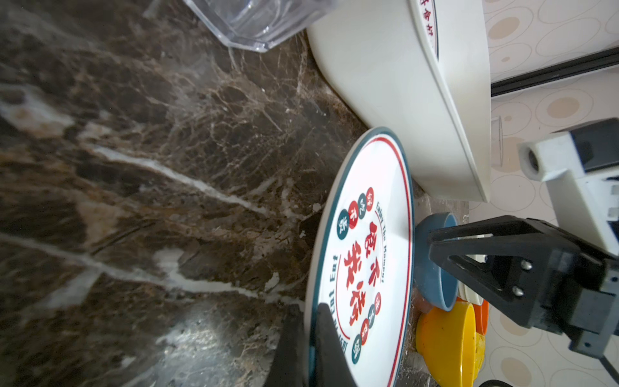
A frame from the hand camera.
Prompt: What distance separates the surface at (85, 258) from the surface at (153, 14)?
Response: ~9.6 centimetres

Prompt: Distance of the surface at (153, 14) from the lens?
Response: The depth is 9.3 centimetres.

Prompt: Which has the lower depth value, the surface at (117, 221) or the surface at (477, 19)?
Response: Closer: the surface at (117, 221)

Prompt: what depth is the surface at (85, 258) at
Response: Maybe 7.7 centimetres.

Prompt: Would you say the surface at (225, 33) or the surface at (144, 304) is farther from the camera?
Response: The surface at (225, 33) is the farther one.

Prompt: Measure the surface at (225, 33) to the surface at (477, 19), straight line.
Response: Roughly 39.6 centimetres.

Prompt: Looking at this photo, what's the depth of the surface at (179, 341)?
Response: Maybe 9.7 centimetres.

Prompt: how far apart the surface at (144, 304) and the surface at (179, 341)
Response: Roughly 2.3 centimetres in a straight line.

